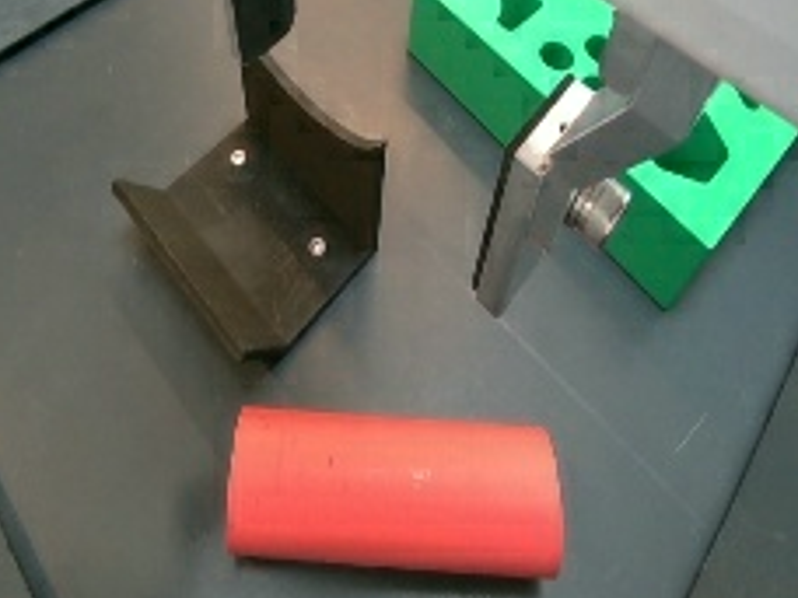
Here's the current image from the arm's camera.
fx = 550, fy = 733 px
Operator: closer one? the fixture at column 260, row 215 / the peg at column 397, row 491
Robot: The peg is closer.
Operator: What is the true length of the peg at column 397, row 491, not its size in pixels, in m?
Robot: Probably 0.15 meters.
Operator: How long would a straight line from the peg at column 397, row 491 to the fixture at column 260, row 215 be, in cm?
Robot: About 16 centimeters.
